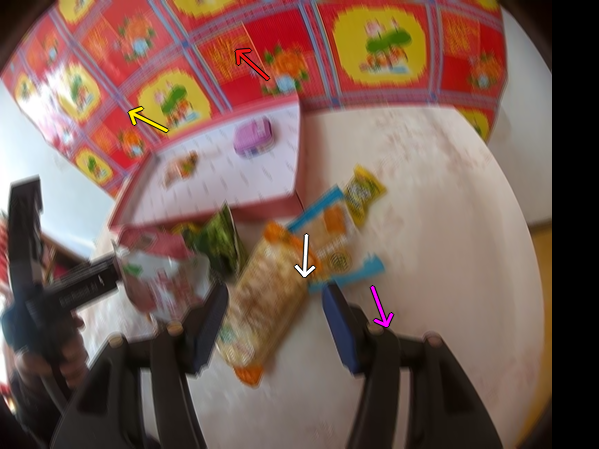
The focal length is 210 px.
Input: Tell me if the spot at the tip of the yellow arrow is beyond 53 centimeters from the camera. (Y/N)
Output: N
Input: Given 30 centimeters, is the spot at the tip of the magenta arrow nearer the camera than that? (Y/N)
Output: Y
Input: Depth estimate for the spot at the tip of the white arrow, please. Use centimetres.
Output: 12.7 centimeters
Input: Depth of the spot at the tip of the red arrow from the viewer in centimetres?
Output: 18.2 centimeters
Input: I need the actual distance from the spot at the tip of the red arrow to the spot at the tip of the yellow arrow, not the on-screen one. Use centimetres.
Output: 20.3 centimeters
